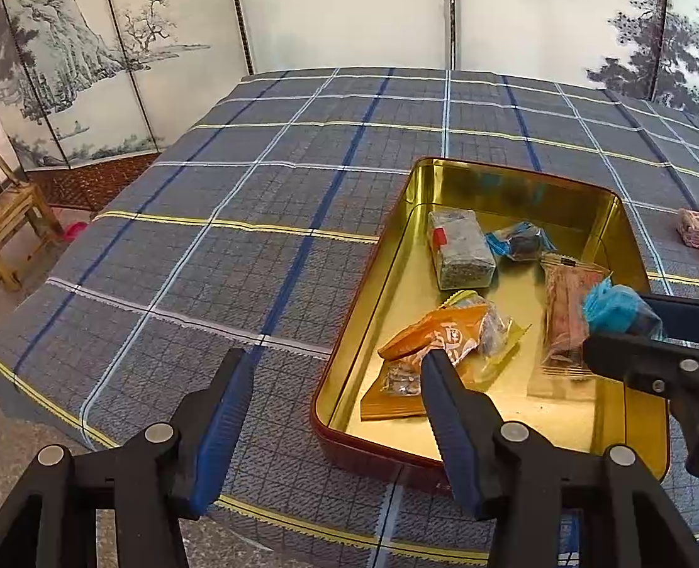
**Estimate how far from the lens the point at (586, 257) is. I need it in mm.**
~277 mm

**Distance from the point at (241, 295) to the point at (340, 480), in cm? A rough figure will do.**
~15 cm

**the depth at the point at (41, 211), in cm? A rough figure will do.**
~133 cm

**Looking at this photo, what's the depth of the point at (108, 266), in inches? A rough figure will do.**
~12 in

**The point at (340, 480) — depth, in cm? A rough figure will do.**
~19 cm

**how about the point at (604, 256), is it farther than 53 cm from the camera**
No

